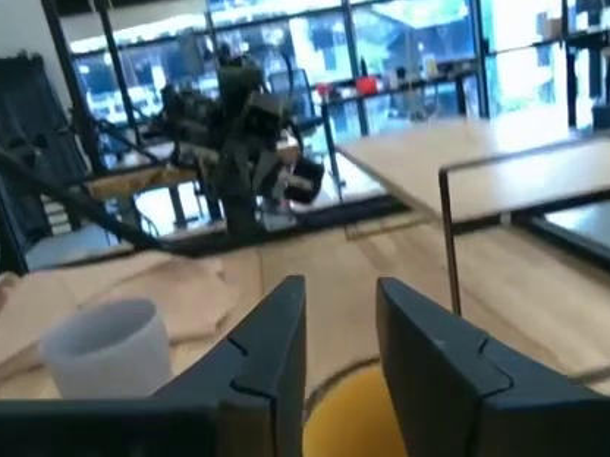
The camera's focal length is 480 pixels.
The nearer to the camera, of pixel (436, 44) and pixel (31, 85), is pixel (31, 85).
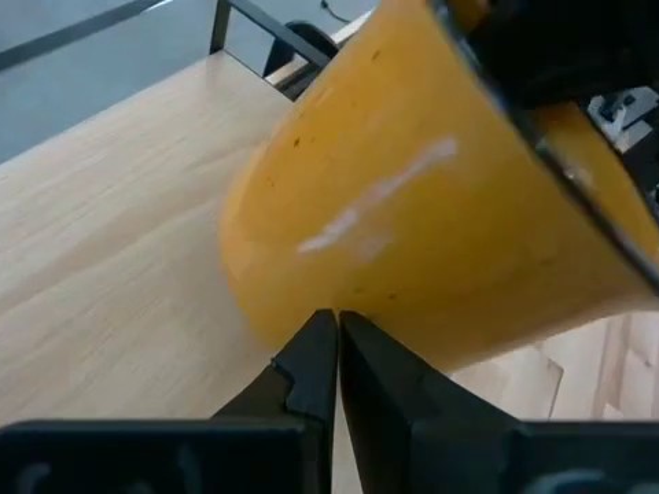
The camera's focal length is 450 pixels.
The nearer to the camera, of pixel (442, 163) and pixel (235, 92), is pixel (442, 163).
